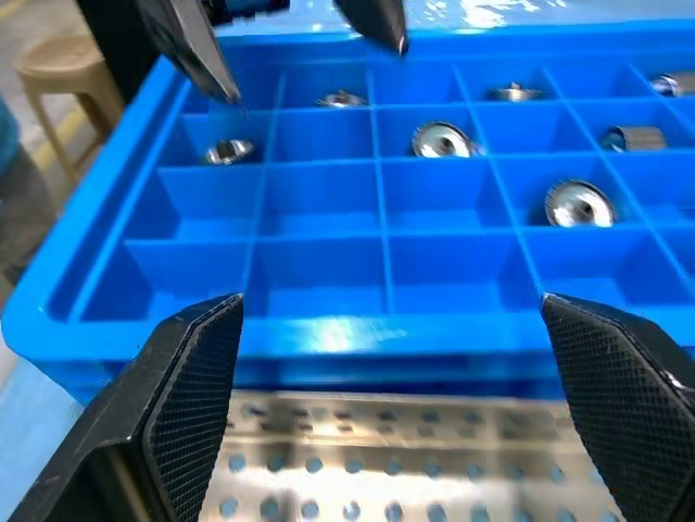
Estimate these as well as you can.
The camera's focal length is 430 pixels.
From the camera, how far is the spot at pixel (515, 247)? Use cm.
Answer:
17.5 cm
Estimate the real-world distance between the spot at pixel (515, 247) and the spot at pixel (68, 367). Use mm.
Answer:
164 mm
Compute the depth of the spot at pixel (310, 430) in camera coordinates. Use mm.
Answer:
160 mm
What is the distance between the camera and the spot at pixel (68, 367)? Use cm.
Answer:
12.4 cm
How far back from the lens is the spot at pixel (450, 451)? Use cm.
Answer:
16.0 cm
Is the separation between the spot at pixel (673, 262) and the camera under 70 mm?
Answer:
No
